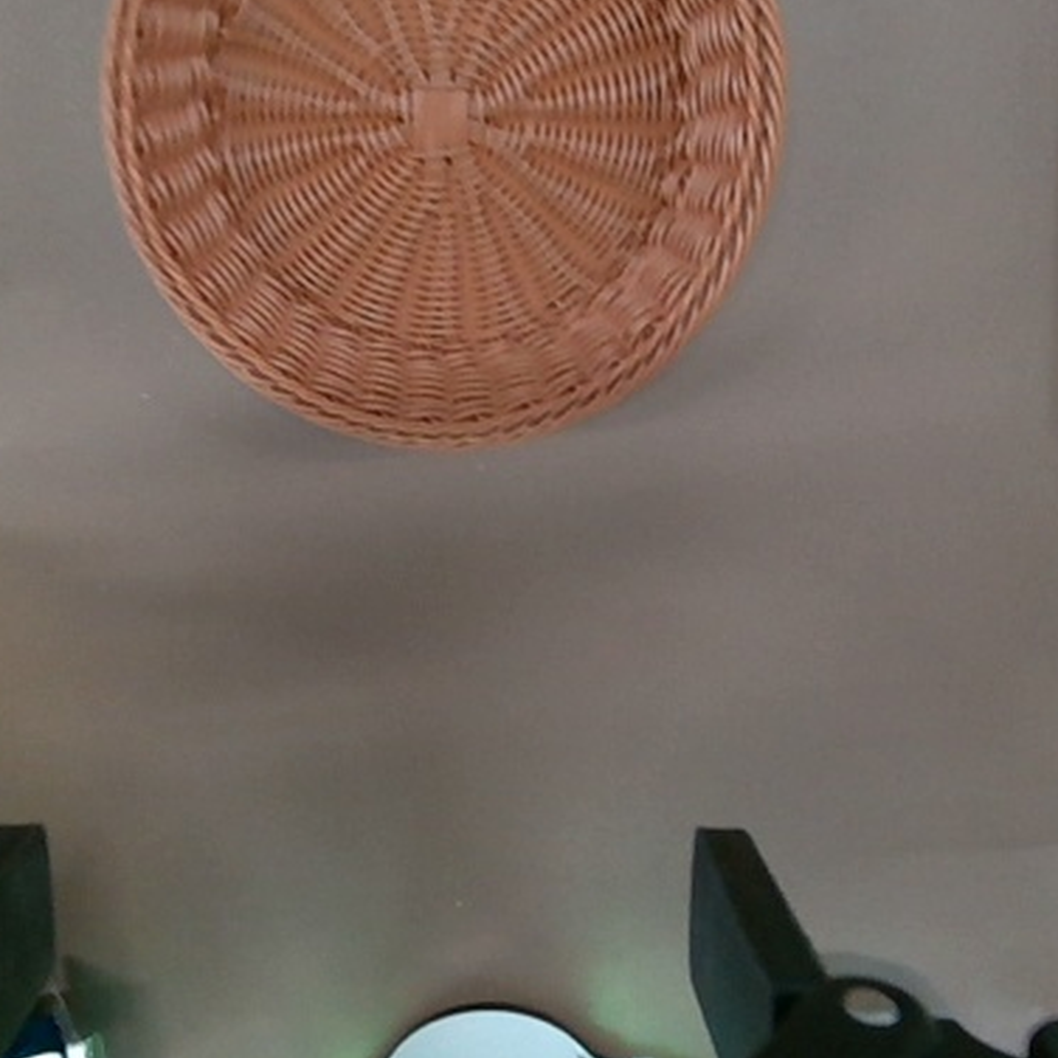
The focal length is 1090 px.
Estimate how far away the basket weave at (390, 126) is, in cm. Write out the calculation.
True span ~ 29.0 cm
Edge pixels: (108, 126), (780, 126)
Span in the image = 780 - 108 = 672 px
Distance = focal length * true span / span in the image = 1090 * 29.0 / 672 = 47.0 cm
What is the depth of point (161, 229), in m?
0.495
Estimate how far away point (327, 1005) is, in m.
0.693
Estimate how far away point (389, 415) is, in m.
0.519
